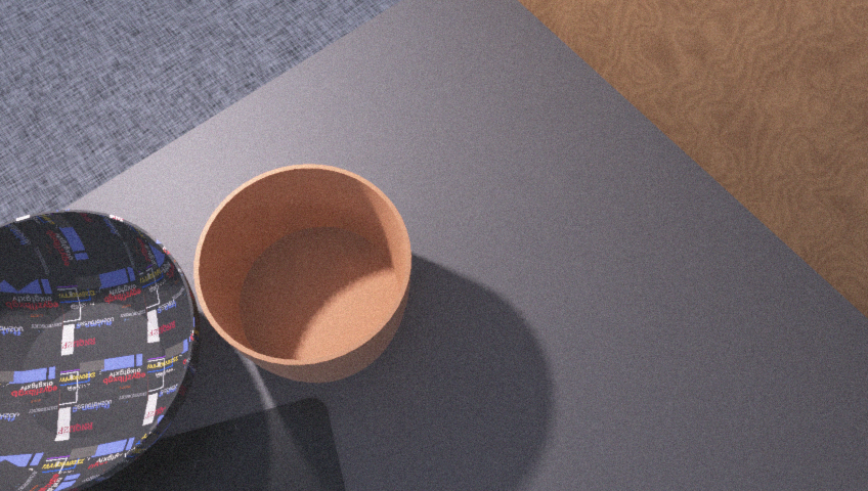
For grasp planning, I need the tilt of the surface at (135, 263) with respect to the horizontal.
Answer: 52°.
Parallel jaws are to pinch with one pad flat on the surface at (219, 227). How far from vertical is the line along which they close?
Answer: 89°.
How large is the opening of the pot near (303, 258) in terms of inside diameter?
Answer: 15 cm.
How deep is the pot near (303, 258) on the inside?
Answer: 9 cm.
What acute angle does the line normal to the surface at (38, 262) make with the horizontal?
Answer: 34°.
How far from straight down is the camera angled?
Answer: 23°.
